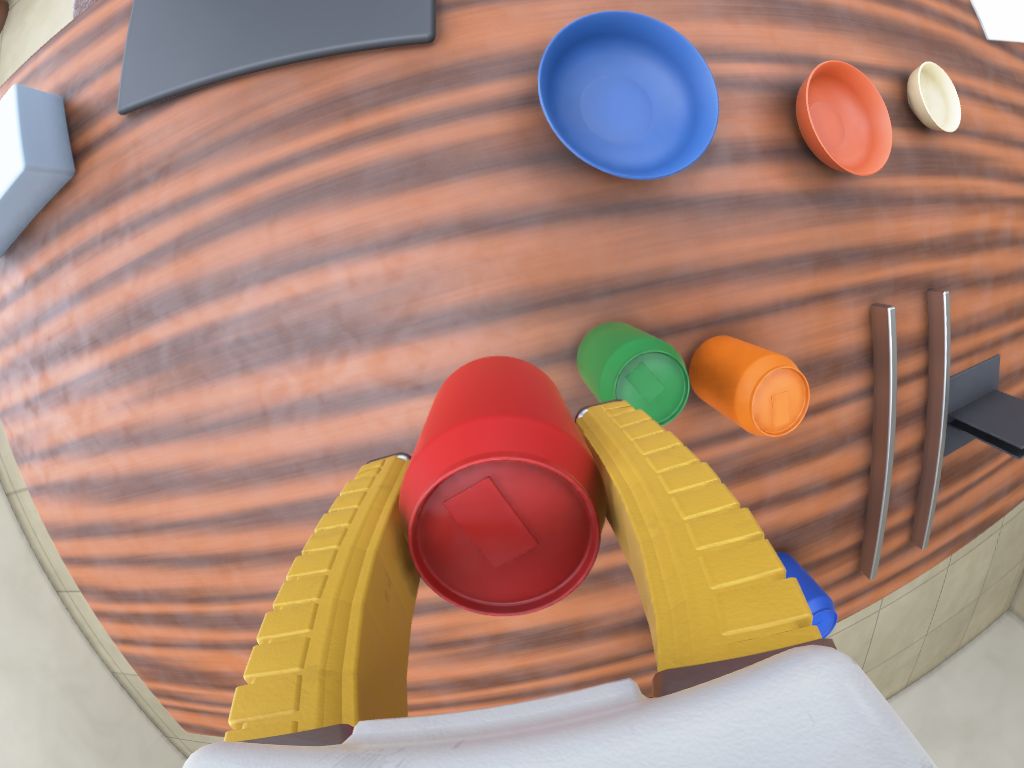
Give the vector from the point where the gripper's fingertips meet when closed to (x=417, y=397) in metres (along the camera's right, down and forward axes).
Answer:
(-0.074, -0.019, 0.225)

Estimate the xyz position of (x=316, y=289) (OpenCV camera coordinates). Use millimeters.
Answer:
(-159, -77, 364)

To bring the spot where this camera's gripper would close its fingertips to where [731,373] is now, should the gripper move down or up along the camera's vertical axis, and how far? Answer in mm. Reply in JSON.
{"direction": "up", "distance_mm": 38}

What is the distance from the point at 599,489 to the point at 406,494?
52 millimetres

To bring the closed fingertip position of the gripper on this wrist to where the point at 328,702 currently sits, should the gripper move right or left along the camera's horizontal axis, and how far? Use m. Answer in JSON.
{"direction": "left", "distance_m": 0.025}

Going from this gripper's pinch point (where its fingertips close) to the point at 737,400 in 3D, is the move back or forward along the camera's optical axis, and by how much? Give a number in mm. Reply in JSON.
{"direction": "forward", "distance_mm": 136}

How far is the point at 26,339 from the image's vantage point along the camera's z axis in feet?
1.153

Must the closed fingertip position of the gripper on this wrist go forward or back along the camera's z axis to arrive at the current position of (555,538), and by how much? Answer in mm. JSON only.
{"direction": "back", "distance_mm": 45}

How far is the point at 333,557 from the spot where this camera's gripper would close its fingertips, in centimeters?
7.4

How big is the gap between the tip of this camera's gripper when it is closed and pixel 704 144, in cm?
28.4

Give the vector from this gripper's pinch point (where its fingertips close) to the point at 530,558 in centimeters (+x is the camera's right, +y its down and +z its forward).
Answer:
(0.8, 1.6, -4.4)

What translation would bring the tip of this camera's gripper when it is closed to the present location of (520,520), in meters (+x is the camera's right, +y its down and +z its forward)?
(0.006, 0.004, -0.048)

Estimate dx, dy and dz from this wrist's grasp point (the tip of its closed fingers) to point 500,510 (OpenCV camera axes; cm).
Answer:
(0.1, 0.1, -4.9)

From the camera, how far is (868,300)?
0.386 m

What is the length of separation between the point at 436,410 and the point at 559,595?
0.235 ft

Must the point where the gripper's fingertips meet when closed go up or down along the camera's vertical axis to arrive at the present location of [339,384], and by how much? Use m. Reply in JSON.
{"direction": "up", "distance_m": 0.030}

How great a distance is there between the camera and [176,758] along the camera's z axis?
1.569m

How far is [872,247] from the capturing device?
0.373m

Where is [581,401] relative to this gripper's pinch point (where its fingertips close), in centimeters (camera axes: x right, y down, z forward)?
(6.1, -1.6, 23.2)

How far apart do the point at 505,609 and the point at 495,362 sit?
9.8 centimetres
